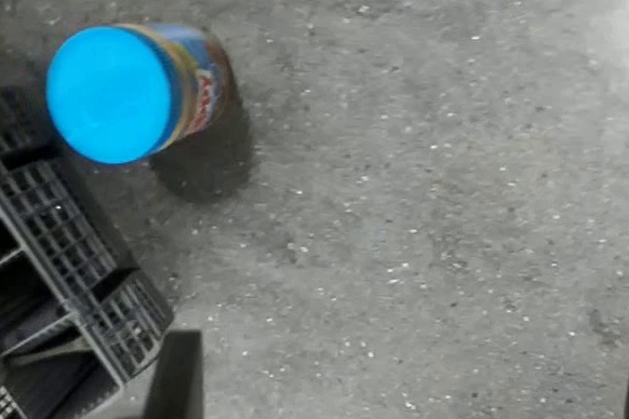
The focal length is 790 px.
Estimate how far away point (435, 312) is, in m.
0.560
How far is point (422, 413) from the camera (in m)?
0.585
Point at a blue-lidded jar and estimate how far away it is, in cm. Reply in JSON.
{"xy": [111, 94], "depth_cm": 42.1}
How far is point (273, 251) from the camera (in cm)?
57.0
